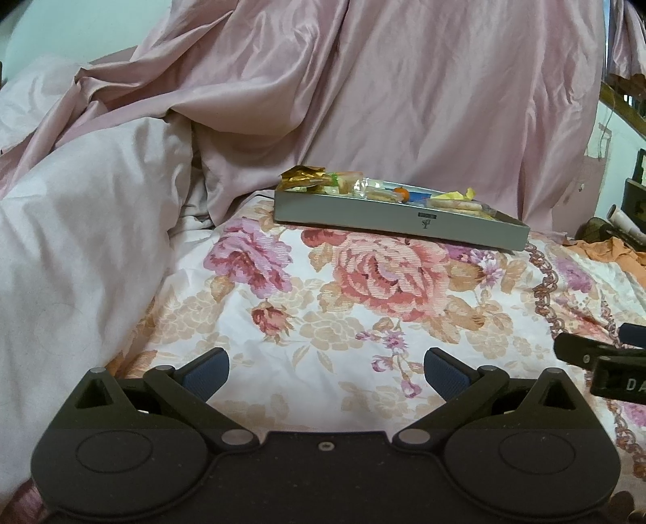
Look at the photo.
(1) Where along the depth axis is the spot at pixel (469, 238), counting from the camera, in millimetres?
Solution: 355 mm
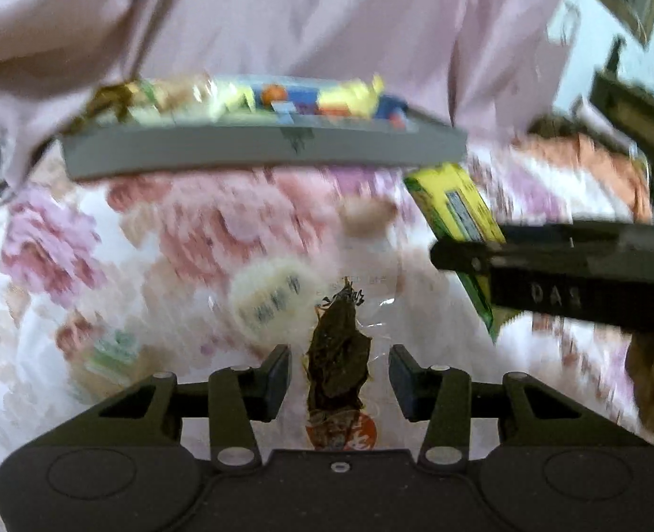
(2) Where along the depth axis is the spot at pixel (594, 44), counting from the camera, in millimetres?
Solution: 689 mm
